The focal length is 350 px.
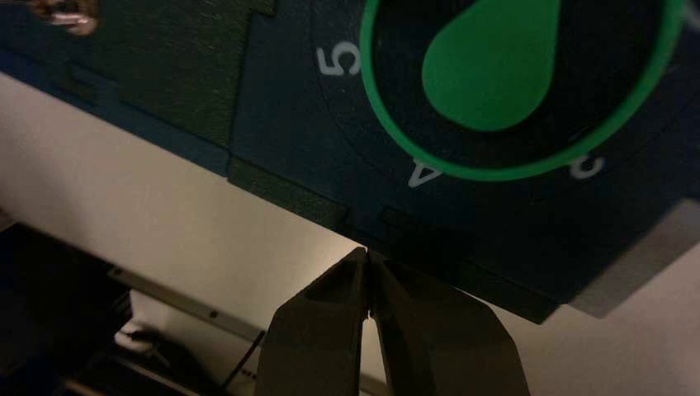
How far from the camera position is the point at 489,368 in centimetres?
6.9

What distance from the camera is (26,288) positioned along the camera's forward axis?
0.335 m

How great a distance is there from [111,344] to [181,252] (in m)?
0.188

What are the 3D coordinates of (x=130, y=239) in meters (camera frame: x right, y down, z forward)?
(-0.177, 0.036, 0.283)

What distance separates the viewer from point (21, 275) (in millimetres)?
335

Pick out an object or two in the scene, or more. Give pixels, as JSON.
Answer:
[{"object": "green dial", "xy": [494, 66]}]

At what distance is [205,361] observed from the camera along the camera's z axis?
47.3 centimetres

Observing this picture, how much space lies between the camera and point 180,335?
46.4 centimetres

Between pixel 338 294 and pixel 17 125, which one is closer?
pixel 338 294

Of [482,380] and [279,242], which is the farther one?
[279,242]

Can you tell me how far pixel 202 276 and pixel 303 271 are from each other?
0.092 meters

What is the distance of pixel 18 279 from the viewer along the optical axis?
1.094ft

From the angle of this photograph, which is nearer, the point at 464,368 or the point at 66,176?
the point at 464,368

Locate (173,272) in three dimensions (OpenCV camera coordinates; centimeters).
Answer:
(-14.3, 6.3, 28.6)

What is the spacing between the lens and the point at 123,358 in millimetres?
355

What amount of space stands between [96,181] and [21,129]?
0.214ft

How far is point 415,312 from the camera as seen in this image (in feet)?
0.270
